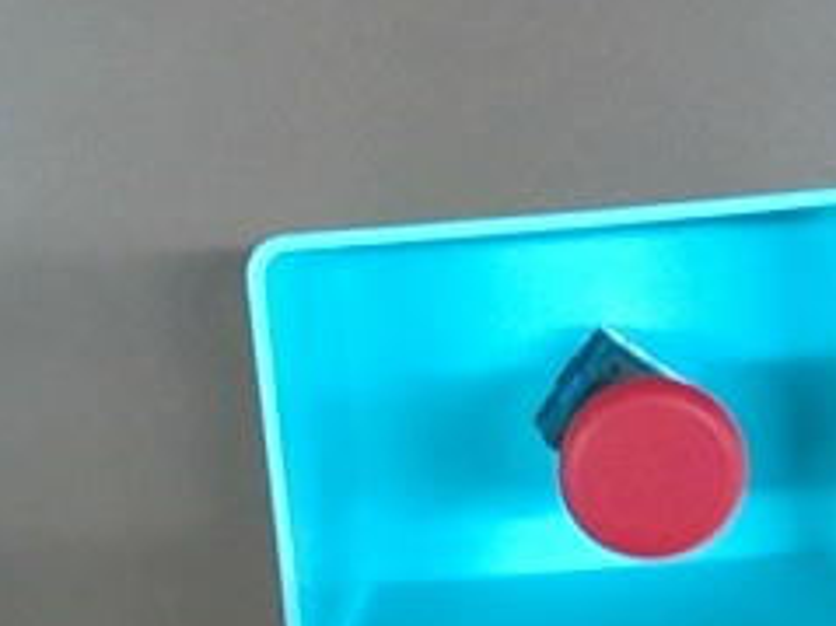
Given that the blue bin @ (x=445, y=589) won't move, must the red button go left or right to reach it?
Left
Judging by the image, which way, down or up, should the red button go to reach the blue bin @ (x=445, y=589)?
Down
Quick check: is the red button too wide for fingers that open to 7 cm? (yes/no)
No
